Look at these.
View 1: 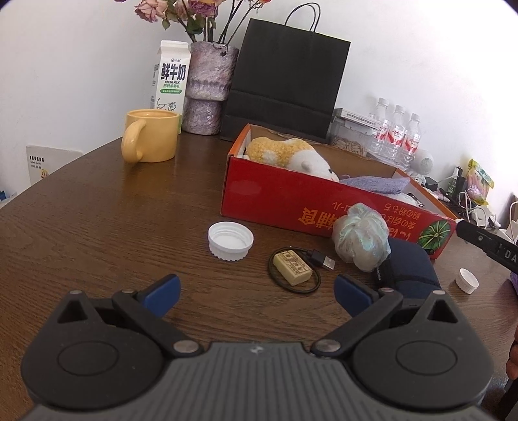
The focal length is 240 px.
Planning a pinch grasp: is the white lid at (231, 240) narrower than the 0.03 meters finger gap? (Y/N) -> N
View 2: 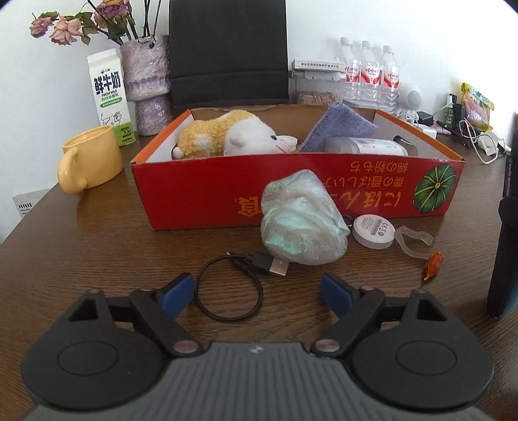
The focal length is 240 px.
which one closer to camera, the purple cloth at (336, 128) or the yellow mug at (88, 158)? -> the purple cloth
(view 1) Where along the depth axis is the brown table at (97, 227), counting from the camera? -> 0.20 meters
